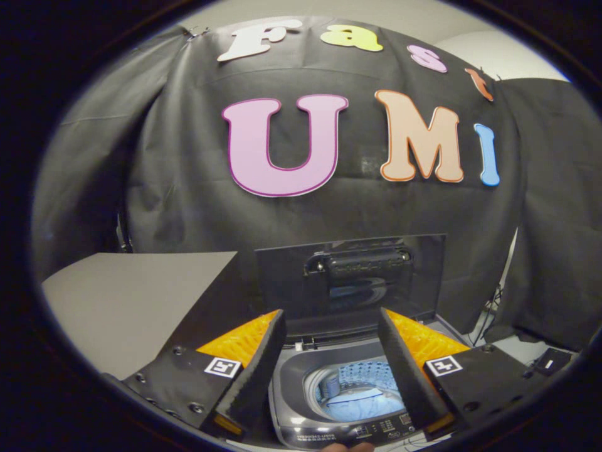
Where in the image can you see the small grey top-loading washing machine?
(338, 402)

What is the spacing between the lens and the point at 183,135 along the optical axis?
1.443 feet

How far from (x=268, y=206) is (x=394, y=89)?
0.517m

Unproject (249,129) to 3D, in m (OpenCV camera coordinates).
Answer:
(-0.136, -0.268, 0.445)

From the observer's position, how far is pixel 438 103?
423 millimetres

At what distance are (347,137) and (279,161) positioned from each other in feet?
0.581

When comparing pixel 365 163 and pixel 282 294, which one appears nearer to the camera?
pixel 282 294

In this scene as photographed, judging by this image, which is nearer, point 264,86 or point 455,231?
point 264,86

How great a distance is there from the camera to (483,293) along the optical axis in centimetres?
58.5

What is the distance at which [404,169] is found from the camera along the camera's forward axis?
0.461 metres

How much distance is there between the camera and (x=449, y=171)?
46.7 cm

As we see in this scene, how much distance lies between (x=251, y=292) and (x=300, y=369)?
292 millimetres

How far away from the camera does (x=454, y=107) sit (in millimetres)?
427

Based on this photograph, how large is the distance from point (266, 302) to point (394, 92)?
2.125 ft

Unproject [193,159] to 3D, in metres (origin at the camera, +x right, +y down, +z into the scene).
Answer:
(-0.289, -0.198, 0.461)

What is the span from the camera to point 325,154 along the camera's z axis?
459 millimetres

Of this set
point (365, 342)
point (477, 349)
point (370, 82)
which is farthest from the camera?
point (370, 82)

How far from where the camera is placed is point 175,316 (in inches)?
5.41
